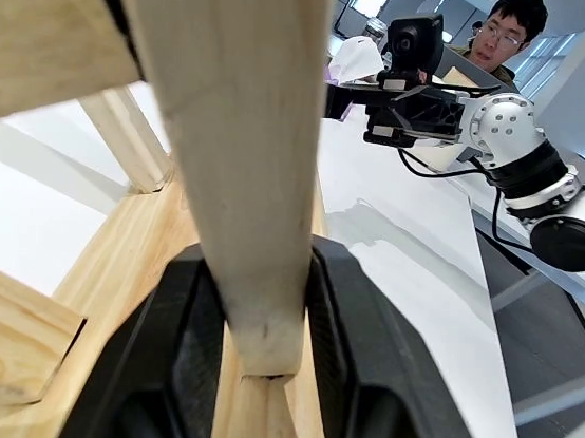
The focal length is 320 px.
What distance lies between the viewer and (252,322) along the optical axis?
0.278 feet

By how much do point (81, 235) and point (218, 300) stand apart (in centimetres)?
18.4

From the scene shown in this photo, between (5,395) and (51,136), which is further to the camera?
(51,136)

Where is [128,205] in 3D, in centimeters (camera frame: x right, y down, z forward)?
(-12.4, -1.0, 24.1)

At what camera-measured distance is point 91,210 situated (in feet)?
0.770

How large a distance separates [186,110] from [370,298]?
0.047 metres

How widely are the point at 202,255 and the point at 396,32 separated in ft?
1.045

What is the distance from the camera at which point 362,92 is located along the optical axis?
1.071ft

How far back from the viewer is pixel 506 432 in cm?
24.7

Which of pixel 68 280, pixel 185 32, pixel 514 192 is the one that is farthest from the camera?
pixel 514 192

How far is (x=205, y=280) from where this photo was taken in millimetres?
71

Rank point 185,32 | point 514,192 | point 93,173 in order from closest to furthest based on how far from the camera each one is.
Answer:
point 185,32
point 93,173
point 514,192

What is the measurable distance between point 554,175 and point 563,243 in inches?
2.80

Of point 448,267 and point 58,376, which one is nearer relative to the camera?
point 58,376

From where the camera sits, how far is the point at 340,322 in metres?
0.059

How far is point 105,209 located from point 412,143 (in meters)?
0.294

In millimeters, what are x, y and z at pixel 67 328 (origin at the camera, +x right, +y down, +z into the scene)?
(-98, 48, 135)

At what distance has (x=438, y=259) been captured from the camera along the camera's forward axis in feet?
1.358

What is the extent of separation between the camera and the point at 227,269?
0.231 feet

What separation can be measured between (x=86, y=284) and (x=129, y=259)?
2.6cm

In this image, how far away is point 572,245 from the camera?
1.094 ft

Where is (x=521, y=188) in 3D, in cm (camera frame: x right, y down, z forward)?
(24.7, -3.2, 35.3)
